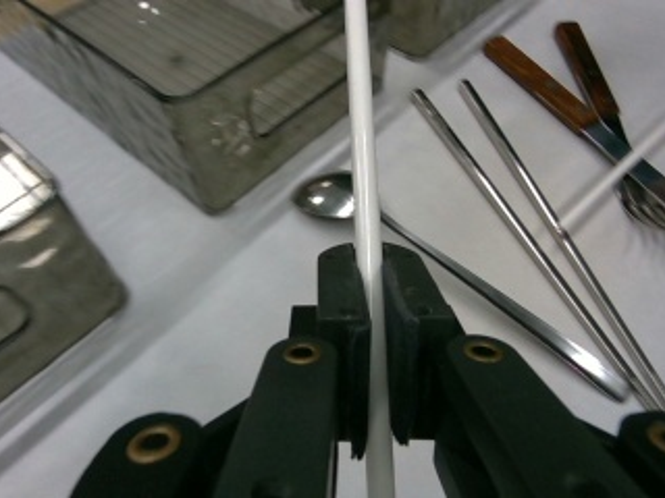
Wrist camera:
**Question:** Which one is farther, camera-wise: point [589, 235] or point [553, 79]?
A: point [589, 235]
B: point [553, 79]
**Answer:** B

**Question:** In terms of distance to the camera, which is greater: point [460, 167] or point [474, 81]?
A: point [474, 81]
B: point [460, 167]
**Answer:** A

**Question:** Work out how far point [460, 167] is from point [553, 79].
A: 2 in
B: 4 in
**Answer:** B

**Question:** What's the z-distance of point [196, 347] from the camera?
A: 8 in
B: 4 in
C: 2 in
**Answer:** A

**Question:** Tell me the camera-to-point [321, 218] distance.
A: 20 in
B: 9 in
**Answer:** B

